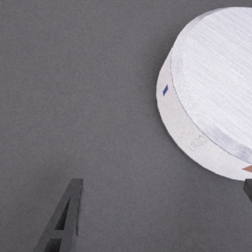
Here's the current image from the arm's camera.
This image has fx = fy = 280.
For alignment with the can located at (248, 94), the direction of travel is right.
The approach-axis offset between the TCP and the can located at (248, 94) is 3 cm.
